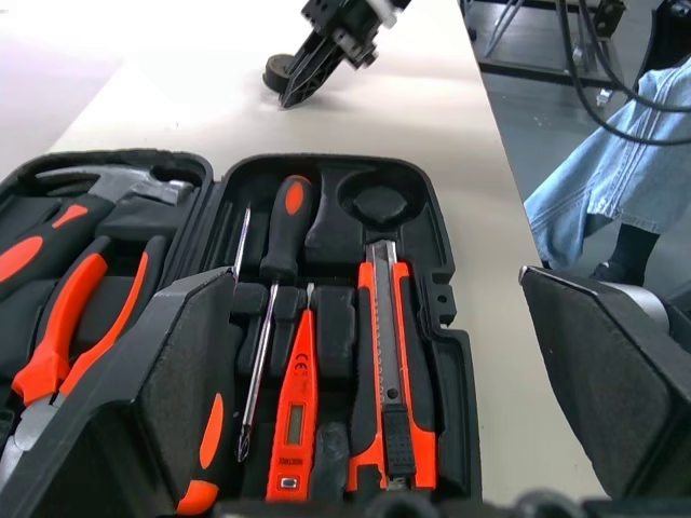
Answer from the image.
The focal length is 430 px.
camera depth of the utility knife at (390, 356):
20.6 centimeters
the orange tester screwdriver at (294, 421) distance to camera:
18.6 centimeters
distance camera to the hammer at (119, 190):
28.6 centimeters
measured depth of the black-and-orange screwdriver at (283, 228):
25.7 centimeters
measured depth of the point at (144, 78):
42.1 centimeters
